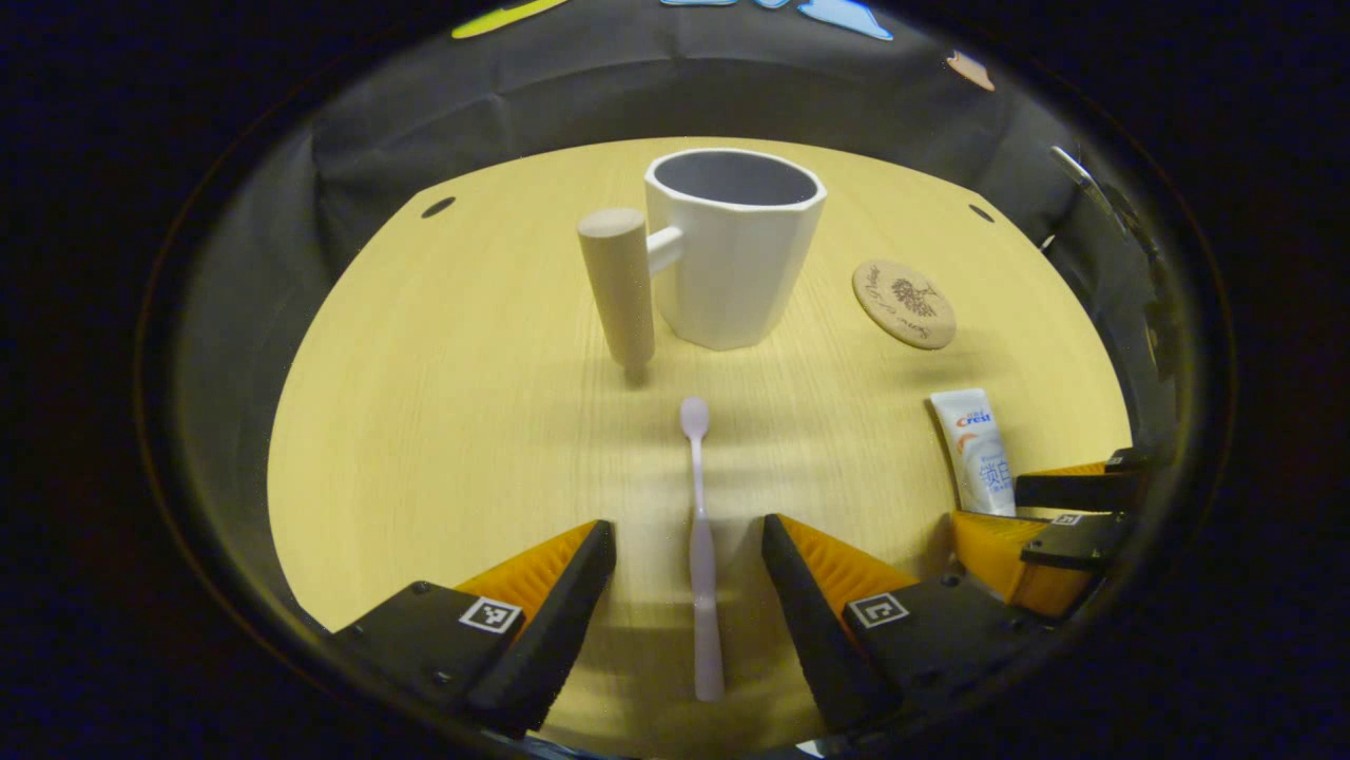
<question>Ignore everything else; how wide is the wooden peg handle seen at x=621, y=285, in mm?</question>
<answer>My estimate is 22 millimetres.</answer>
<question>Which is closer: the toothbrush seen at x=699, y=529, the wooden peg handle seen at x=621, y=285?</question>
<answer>It looks like the wooden peg handle is nearer.</answer>
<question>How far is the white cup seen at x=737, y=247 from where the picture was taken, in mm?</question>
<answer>Maybe 130 millimetres.</answer>
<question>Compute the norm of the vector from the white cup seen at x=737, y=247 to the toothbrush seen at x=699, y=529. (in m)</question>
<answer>I get 0.147 metres.</answer>
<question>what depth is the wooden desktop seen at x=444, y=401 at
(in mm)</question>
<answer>Looks like 197 millimetres.</answer>
